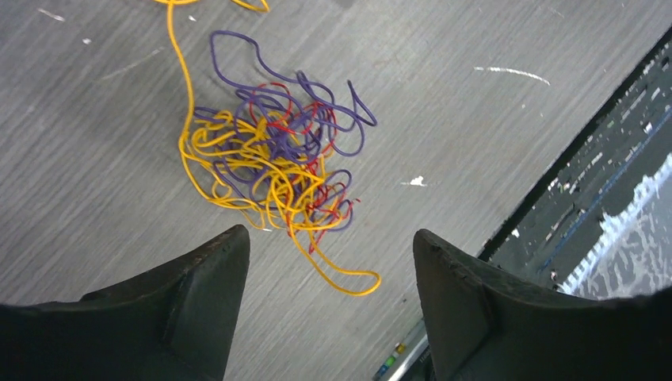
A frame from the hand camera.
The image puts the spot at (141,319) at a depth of 7 cm.
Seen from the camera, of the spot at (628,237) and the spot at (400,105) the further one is the spot at (628,237).
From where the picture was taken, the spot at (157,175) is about 21 cm away.
